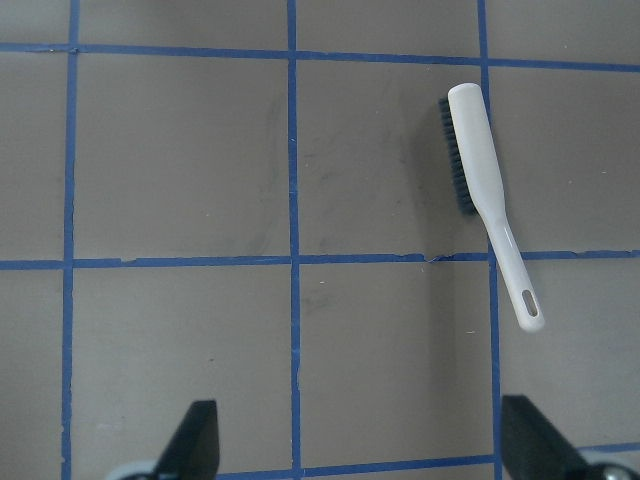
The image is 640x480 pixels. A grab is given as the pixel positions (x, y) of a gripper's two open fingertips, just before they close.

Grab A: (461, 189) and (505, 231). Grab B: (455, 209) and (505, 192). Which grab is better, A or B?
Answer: B

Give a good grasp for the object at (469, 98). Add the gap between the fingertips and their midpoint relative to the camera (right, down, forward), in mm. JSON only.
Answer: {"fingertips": [[453, 213], [510, 197]], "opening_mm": 72, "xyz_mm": [180, -37, 533]}

